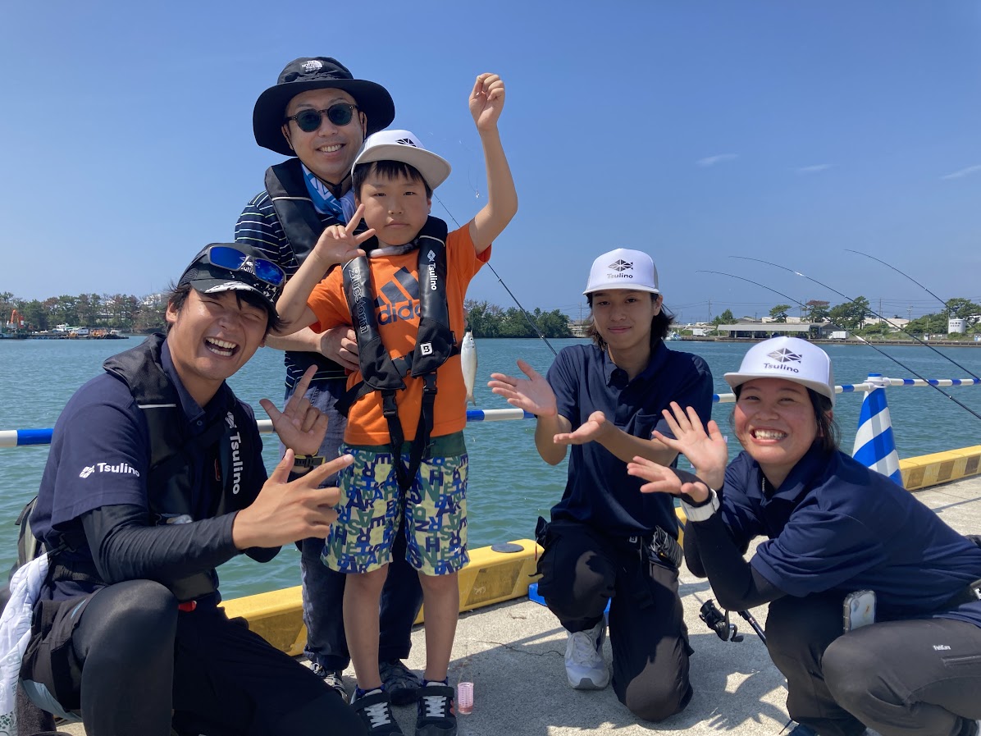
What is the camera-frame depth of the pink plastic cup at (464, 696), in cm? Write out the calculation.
Opposite edges: (464, 681), (464, 714)
Physical size parallel to the image plane: about 13.8 cm
Size in pixels = 714 - 681 = 33 px
Focal length: about 680 px
Depth = focal length * physical size / size in pixels = 680 * 13.8 / 33 = 284.4 cm
